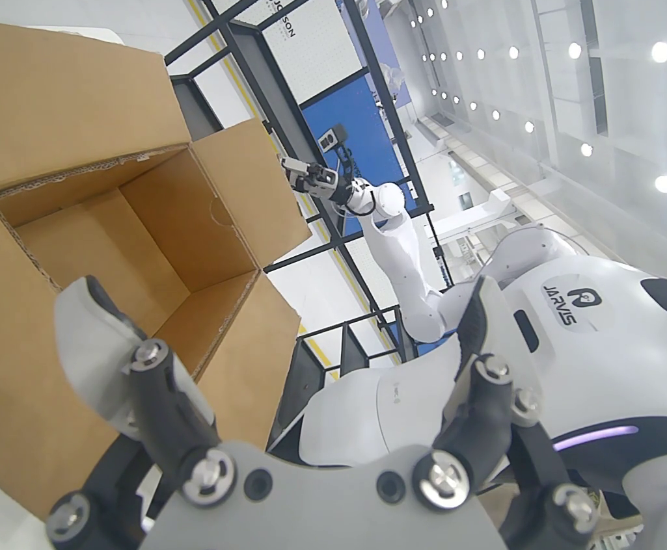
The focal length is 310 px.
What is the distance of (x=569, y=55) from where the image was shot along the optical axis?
4.027 metres

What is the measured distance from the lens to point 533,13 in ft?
13.521

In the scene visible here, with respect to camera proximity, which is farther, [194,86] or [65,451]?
[194,86]

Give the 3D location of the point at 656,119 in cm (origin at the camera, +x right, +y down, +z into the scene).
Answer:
(391.7, -187.5, 348.5)

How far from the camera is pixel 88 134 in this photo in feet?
0.894

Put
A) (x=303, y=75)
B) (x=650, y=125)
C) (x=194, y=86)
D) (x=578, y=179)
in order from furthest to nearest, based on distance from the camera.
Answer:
(x=578, y=179), (x=650, y=125), (x=303, y=75), (x=194, y=86)

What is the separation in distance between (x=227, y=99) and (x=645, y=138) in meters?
5.041

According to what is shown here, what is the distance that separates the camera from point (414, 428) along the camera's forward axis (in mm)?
481

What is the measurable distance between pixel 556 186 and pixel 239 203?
6304mm

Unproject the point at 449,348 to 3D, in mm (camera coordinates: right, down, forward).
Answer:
(198, 126, 540)

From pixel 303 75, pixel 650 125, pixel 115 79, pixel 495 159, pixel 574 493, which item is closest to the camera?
pixel 574 493

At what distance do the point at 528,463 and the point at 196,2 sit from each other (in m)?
3.490

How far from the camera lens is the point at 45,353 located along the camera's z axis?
0.191 m

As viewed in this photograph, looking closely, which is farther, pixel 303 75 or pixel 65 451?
pixel 303 75

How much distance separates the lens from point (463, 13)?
524.3cm

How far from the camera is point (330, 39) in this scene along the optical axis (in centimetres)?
252.7

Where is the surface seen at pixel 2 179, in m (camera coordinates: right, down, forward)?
(-0.237, -0.068, 0.199)

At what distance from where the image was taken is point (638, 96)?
11.691ft

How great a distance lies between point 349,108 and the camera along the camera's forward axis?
2.813 meters

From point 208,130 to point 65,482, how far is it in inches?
52.06

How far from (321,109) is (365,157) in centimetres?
60.7

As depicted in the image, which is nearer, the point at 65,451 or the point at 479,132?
the point at 65,451

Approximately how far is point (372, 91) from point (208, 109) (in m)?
1.966
